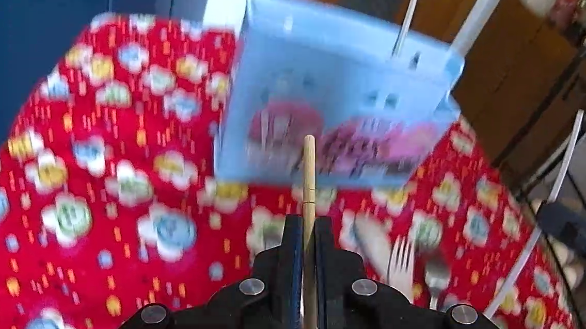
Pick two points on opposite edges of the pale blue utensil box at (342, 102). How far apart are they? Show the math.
Real size ≈ 14.3 cm
Edge pixels: (324, 185), (362, 14)
Size in the image = √((362 - 324)² + (185 - 14)²) = 175 px
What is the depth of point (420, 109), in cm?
23.2
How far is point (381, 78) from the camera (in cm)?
20.2
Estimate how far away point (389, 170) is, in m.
0.283
